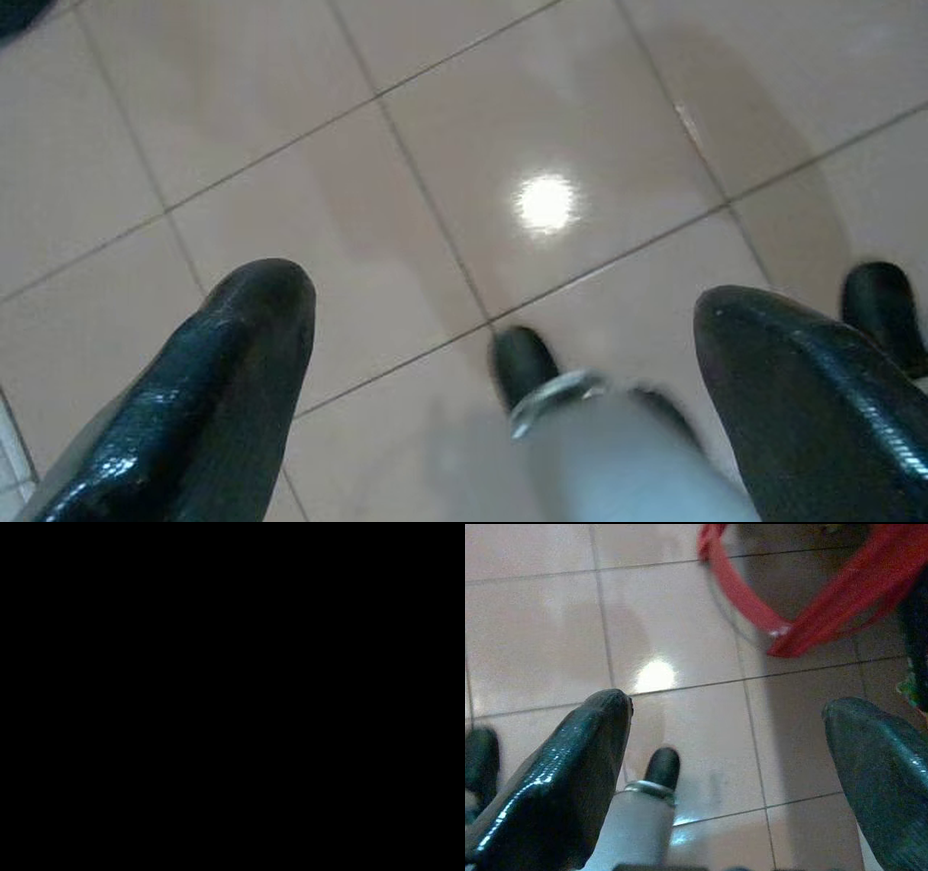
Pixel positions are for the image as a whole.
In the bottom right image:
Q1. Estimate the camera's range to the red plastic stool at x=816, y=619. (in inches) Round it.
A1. Its depth is about 20 inches.

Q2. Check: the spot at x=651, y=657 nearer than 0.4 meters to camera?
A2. no

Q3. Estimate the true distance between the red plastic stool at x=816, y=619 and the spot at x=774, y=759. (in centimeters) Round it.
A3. I get 33 centimeters.

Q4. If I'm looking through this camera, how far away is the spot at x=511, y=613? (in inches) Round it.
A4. I'd say 26 inches.

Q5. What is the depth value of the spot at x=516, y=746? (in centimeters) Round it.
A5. It's 63 centimeters away.

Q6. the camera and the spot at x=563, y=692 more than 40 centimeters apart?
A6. yes

